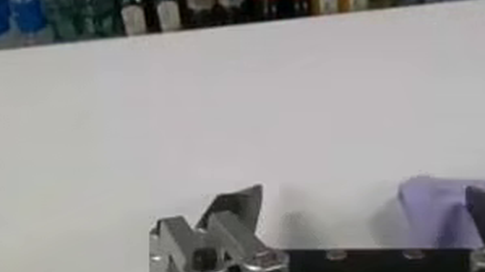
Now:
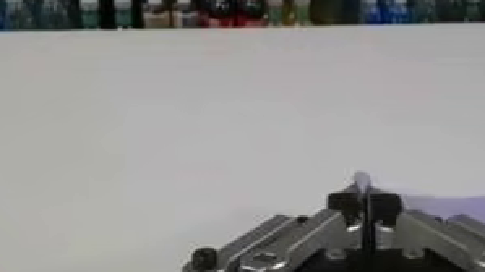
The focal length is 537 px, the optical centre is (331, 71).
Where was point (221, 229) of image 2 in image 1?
out of view
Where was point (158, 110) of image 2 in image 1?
[227, 164]
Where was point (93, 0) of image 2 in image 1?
out of view
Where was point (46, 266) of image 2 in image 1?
out of view
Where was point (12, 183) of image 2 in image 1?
out of view
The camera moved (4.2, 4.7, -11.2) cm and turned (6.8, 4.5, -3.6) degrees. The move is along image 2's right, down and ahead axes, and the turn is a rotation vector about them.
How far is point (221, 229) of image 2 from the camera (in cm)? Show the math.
Same point in image 1: out of view, so can't triangulate
Depth ≈ 27.4 cm
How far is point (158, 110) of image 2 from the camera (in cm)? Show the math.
Same point in image 1: (227, 164)
Lens distortion: small
With the camera's turn undone = (227, 164) rotated by (-6.8, -4.5, 3.6) degrees = (171, 225)
Shift in y = 225 - 110 = 115 px
Pixels from centre = 225 - 71 = 154 px
Depth = (focal length × move down - pixels from centre × move ahead) / shift = (537 × 4.7 - 154 × (-11.2)) / 115 = (2523.9 - (-1724.8)) / 115 = 4248.7 / 115 = 36.9 cm
